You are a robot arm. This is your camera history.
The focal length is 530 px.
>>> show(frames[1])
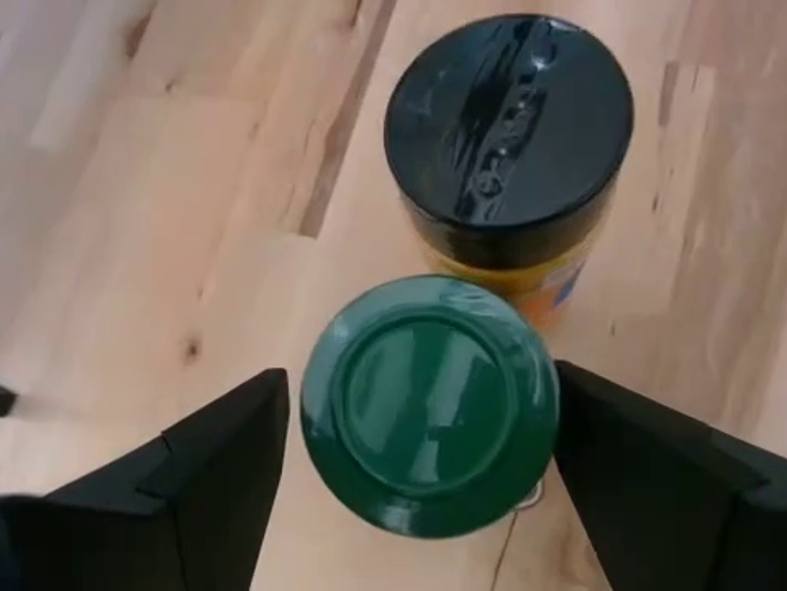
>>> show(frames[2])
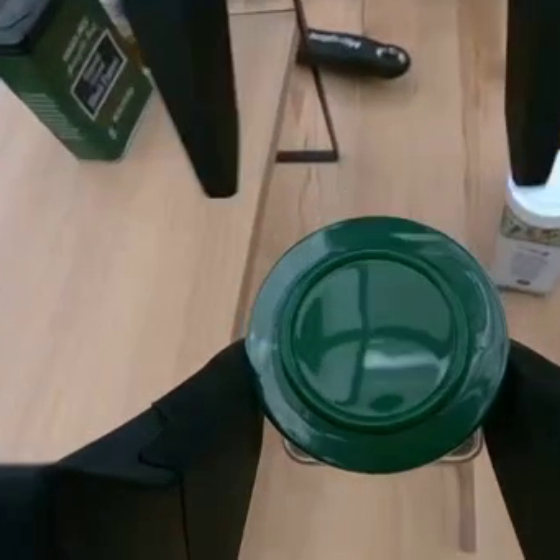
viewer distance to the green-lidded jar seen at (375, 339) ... 8.7cm
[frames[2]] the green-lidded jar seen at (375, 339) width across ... 4.4cm
